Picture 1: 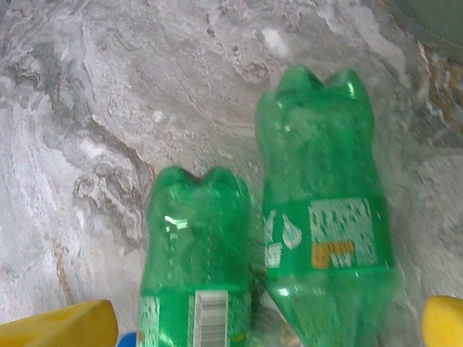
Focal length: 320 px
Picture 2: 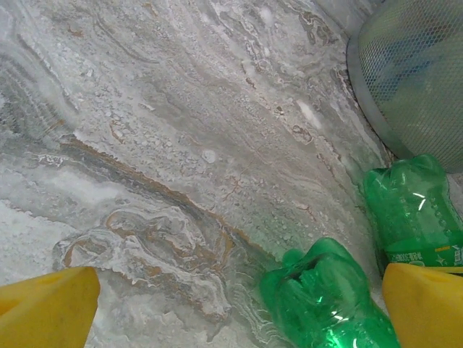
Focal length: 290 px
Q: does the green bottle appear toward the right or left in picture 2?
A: right
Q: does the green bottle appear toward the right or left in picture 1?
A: right
